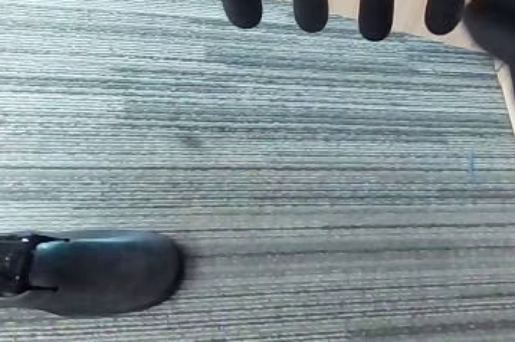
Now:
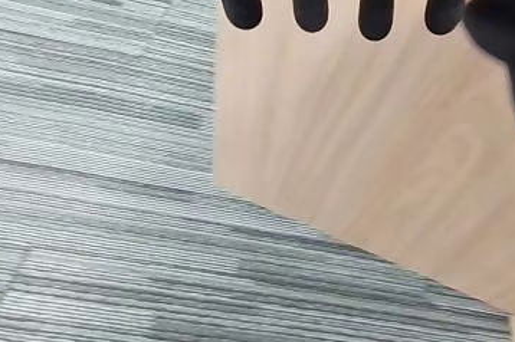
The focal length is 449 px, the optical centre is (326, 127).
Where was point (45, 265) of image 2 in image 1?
out of view
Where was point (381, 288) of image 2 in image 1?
[361, 61]
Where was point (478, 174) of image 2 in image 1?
out of view
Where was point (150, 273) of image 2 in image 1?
[111, 64]
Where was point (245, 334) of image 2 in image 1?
[225, 108]
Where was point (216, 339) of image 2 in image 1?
[195, 115]
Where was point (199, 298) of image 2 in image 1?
[169, 82]
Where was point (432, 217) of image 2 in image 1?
out of view
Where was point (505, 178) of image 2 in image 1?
out of view
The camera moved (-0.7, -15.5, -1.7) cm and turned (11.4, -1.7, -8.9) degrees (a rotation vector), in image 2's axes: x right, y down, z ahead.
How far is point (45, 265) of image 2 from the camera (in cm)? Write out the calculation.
Same point in image 1: out of view, so can't triangulate
Depth ≈ 45.2 cm
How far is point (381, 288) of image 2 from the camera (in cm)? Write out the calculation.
Same point in image 1: (361, 61)
Lens distortion: small
With the camera's turn undone = (361, 61) rotated by (-11.4, 1.7, 8.9) degrees = (377, 158)
Shift in y = 158 - 288 = -130 px
Pixels from centre = 158 - 127 = 31 px
Depth = (focal length * move down - pixels from centre * move ahead) / shift = (449 * (-15.5) - 31 * (-1.7)) / (-130) = (-6959.5 - (-52.7)) / (-130) = -6906.8 / (-130) = 53.1 cm
